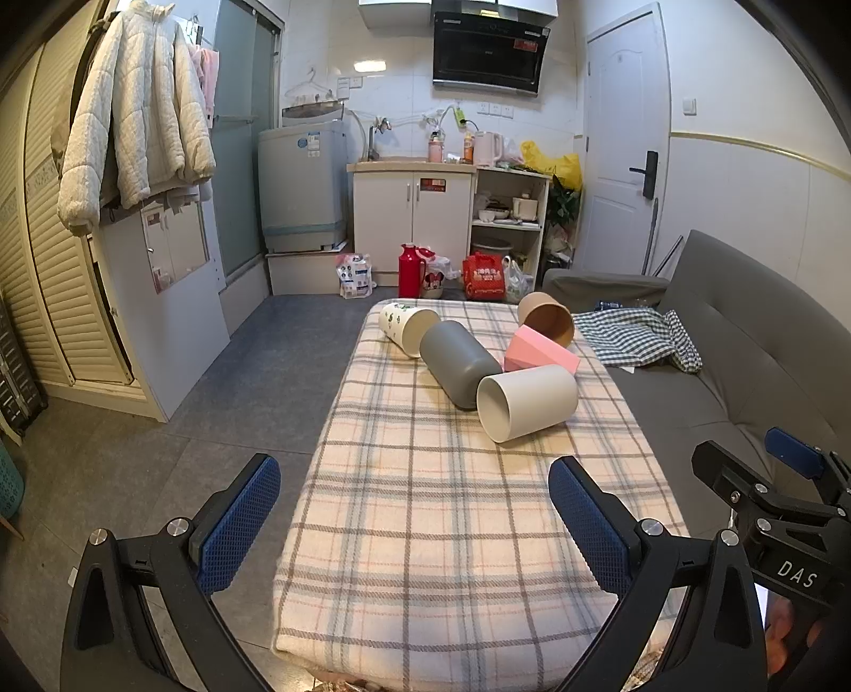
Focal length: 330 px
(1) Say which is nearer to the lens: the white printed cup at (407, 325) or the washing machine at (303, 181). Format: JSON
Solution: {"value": "white printed cup"}
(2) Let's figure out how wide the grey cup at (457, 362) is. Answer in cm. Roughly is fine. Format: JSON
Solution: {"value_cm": 7}
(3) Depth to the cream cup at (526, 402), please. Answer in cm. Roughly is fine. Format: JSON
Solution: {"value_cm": 31}
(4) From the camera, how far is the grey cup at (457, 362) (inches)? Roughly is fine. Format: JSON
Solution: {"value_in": 15}
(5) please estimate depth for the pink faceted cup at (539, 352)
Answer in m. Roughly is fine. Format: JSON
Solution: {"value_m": 0.40}
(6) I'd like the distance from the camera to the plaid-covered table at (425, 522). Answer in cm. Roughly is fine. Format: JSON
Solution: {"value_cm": 26}
